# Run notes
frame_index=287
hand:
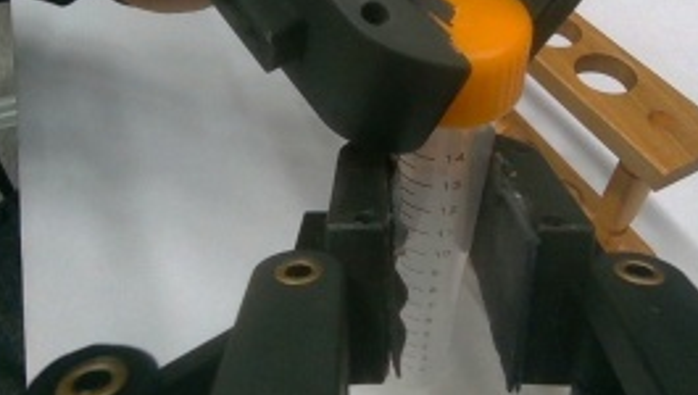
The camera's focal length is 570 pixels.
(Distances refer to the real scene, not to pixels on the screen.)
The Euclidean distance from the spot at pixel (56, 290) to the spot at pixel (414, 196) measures 8.6 inches.
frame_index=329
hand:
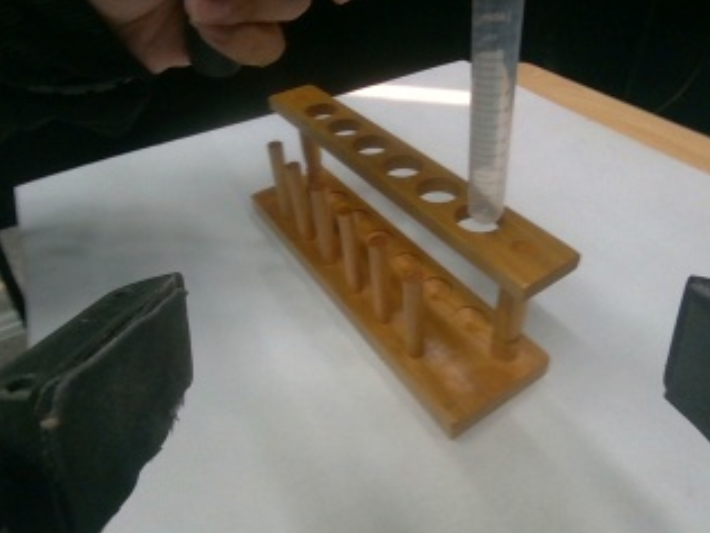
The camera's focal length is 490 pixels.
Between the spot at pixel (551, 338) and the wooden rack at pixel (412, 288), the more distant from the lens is the spot at pixel (551, 338).
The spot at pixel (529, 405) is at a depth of 9.8 inches.
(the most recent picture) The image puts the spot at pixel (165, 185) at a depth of 17.1 inches.
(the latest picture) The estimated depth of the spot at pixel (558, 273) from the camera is 7.9 inches.
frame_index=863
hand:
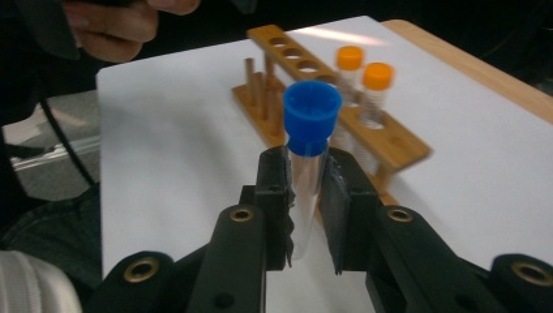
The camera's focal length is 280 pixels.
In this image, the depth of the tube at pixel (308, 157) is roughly 3.0 inches.
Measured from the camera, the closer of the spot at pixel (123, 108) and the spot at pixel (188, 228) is the spot at pixel (188, 228).
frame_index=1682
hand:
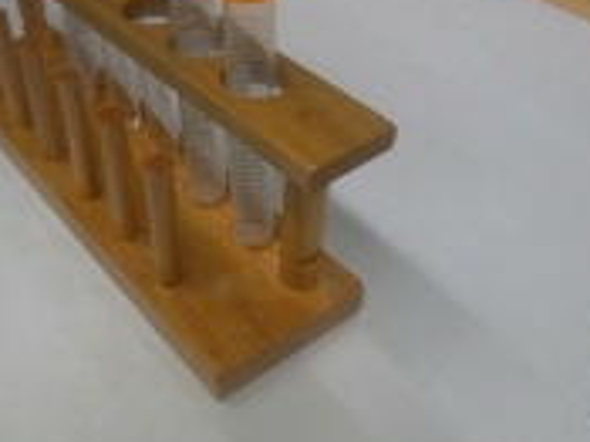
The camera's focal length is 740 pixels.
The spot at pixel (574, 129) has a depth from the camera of 14.8 inches.
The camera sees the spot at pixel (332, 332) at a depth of 10.9 inches.
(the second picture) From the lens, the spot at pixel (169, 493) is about 9.1 inches away.
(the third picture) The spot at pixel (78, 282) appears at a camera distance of 10.4 inches.
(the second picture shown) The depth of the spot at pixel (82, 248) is 14.9 inches.
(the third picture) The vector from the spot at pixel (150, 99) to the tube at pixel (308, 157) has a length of 14.4 inches.
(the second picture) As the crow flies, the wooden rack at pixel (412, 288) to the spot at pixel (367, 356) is 2.8 inches.
